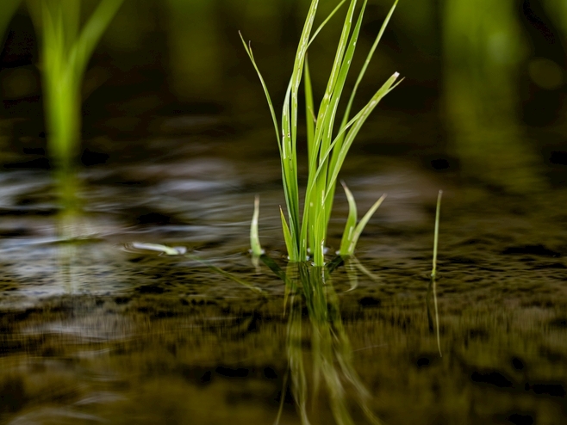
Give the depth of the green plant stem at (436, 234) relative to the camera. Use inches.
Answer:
25 in
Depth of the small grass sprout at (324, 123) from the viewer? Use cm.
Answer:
68 cm
